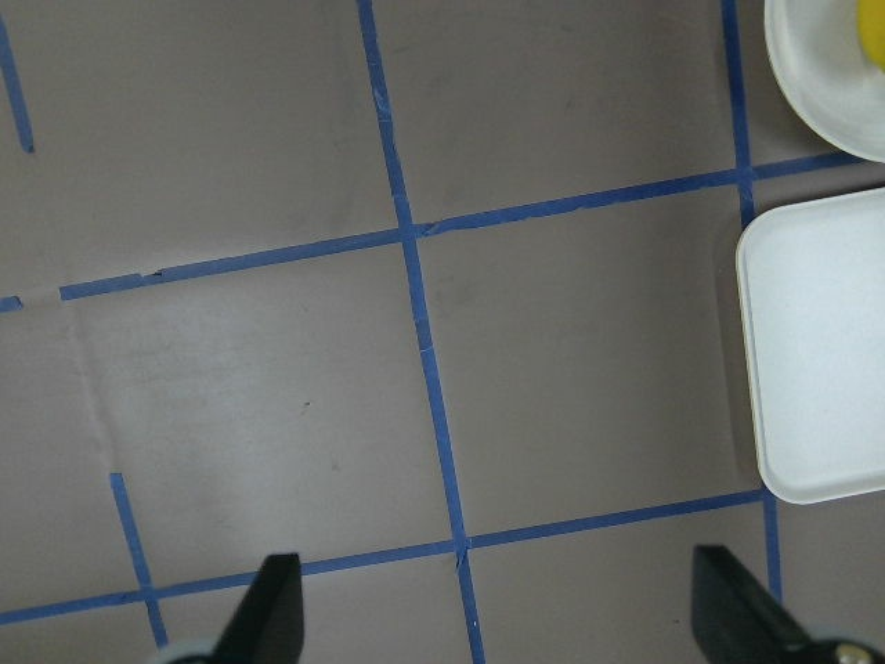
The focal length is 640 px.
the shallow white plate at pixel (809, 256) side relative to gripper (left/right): Right.
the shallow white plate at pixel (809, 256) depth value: 453 mm.
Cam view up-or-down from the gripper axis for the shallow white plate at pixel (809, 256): Up.
